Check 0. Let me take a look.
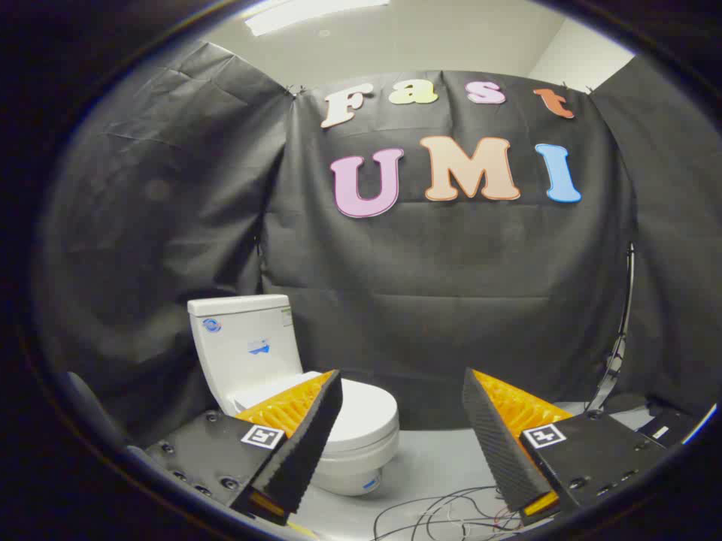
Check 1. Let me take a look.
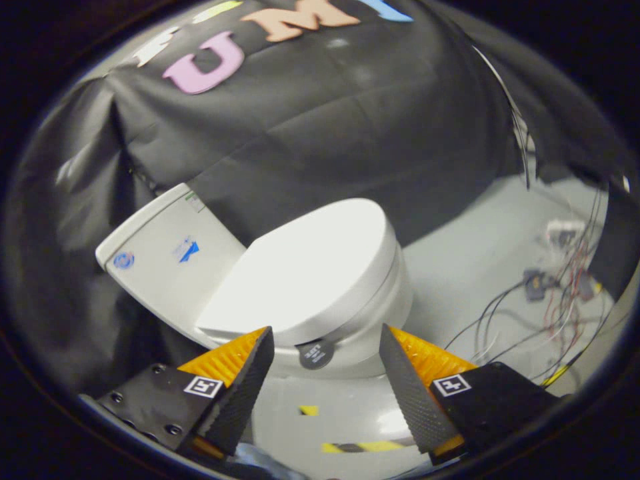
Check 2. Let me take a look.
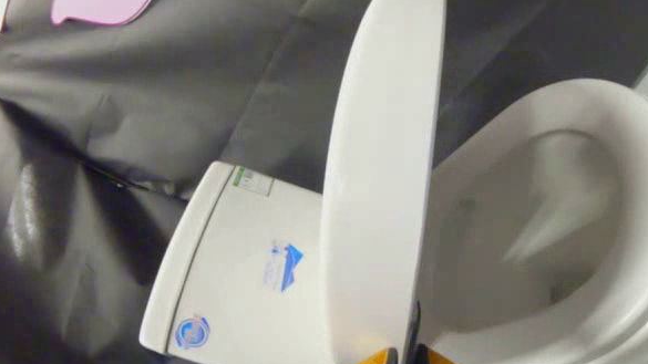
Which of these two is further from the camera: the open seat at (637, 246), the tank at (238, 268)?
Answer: the tank
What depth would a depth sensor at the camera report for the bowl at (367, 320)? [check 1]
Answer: 9 inches
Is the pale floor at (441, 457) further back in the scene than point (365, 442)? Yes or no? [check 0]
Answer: yes
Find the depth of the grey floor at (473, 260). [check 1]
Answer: 24 inches
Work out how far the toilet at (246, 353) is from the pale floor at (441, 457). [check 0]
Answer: 31 inches
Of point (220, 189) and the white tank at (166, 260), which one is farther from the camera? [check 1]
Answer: point (220, 189)
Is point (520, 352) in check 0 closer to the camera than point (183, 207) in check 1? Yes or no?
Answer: no
